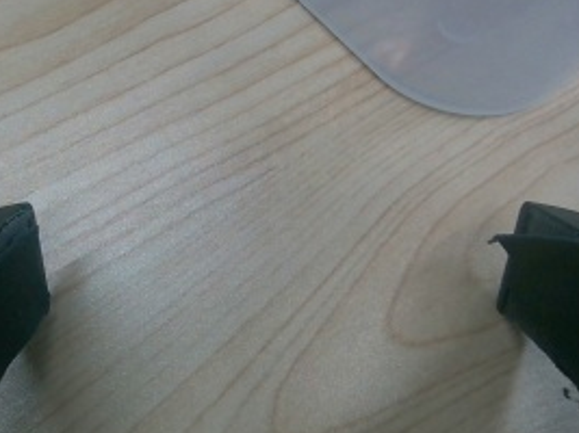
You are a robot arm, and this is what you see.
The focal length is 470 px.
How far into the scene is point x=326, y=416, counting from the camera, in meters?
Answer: About 0.092 m.
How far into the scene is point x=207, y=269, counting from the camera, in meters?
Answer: About 0.101 m.
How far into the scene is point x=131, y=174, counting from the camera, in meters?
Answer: About 0.108 m.
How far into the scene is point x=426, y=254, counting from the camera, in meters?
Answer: About 0.108 m.
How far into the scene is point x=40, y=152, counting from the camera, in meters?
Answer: About 0.108 m.
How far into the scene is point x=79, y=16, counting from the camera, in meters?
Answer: About 0.125 m.
